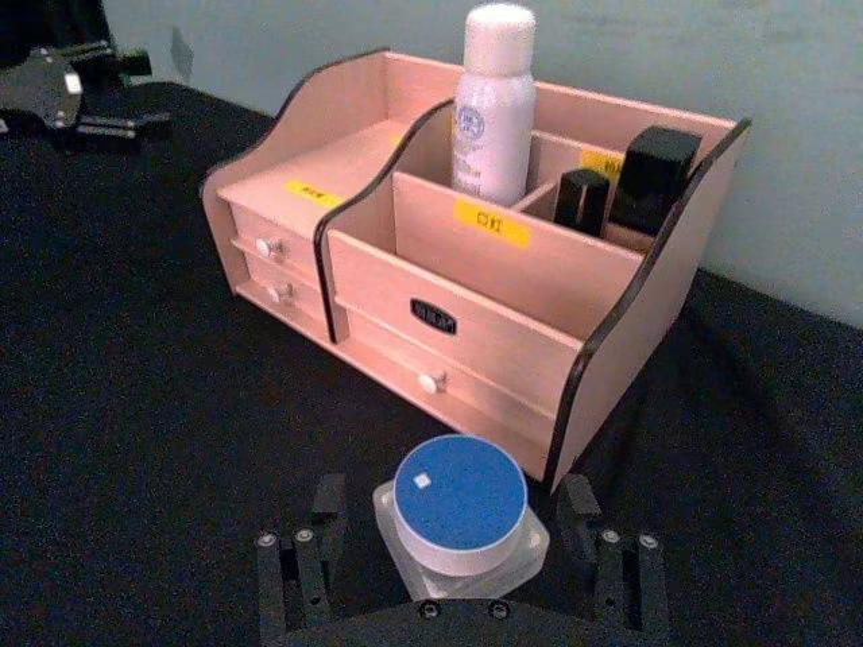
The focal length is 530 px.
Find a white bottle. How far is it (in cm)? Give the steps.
Position in the image: (495, 95)
Edge pixels: (455, 99), (533, 107)
Span in the image = sqrt((533 - 455)**2 + (107 - 99)**2) = 78 px
Physical span ~ 4.2 cm
Distance from the camera = focal length * physical span / span in the image = 530 * 4.2 / 78 = 28.5 cm
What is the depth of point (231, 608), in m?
0.234
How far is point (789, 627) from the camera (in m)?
0.221
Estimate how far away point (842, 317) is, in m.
0.383
